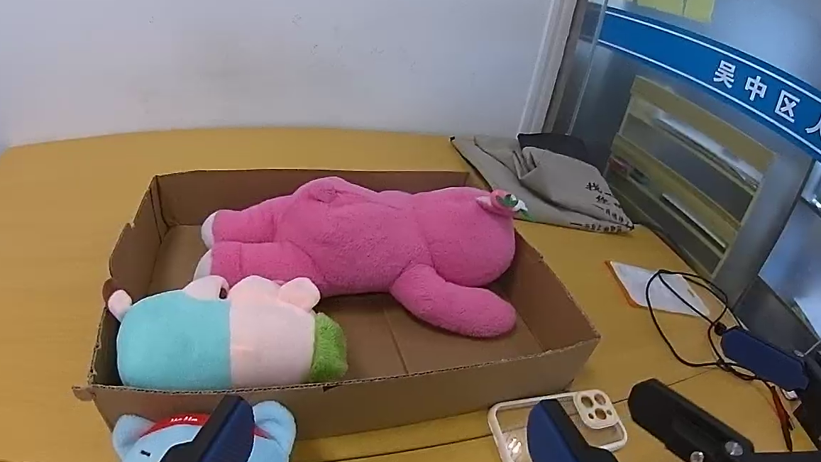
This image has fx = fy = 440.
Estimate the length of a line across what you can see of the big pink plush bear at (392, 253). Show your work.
Actual size: about 34.0 cm
Endpoints: (202, 233), (510, 266)
Apparent size = sqrt((510 - 202)^2 + (266 - 233)^2) = 310 px
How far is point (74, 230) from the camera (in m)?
0.473
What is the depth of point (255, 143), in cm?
76.0
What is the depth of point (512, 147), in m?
0.861
